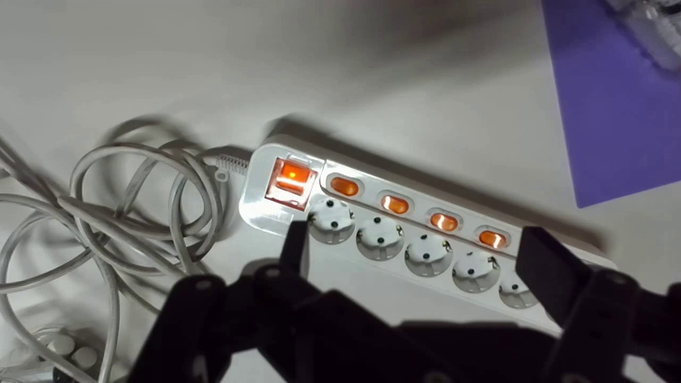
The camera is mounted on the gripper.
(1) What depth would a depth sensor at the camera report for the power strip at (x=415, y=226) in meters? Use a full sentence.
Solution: By my estimate, the power strip at (x=415, y=226) is 0.305 m from the camera.
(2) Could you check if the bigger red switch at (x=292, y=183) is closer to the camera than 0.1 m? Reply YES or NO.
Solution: NO
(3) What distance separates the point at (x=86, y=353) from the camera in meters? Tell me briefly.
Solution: The point at (x=86, y=353) is at a depth of 0.402 m.
